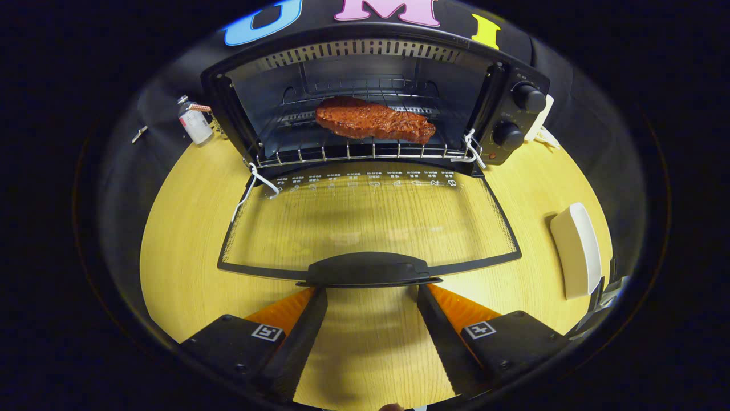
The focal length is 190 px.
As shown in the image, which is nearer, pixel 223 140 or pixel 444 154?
pixel 444 154

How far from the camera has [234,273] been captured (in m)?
0.157

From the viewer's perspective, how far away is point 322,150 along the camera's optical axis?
174mm

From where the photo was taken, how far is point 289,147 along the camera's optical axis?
218 millimetres

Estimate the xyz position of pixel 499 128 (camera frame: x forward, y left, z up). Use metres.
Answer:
(0.143, -0.137, 0.103)

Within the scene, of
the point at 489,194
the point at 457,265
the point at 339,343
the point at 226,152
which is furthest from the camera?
the point at 226,152

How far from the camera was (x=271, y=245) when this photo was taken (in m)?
0.175

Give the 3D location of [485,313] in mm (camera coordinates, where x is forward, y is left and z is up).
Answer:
(79, -68, -68)

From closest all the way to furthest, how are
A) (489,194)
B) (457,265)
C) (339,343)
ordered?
1. (339,343)
2. (457,265)
3. (489,194)

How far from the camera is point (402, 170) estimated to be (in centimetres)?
21.9

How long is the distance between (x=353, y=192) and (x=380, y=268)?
0.366ft

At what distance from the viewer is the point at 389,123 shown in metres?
0.138

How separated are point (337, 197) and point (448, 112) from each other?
0.632ft

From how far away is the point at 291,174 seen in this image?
22.2 cm

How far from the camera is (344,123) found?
13.9 cm

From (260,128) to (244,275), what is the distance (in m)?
0.192

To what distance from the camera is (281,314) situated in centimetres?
8.9

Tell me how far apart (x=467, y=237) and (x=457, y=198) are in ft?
0.179

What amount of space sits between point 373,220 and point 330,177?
82 millimetres

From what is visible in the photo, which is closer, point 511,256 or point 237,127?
point 237,127

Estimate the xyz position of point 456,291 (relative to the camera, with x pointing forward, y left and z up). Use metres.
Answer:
(0.148, -0.081, -0.085)

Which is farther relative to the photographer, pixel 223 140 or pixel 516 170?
pixel 223 140

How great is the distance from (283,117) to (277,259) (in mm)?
226
